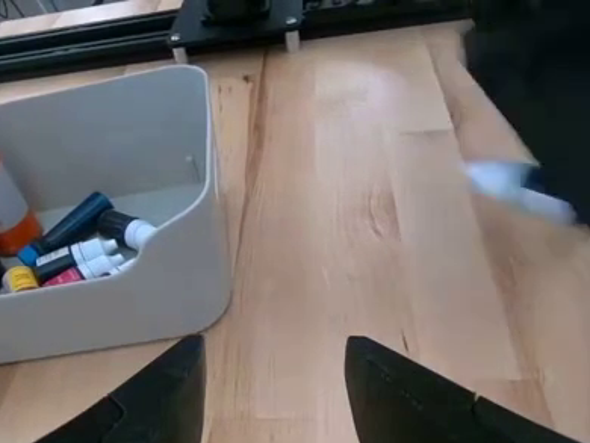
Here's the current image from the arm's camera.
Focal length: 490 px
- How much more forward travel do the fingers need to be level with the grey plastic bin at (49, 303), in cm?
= 10.7
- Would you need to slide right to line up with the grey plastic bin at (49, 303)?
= no
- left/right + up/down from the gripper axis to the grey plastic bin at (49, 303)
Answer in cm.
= 9.4 left, then 3.1 down
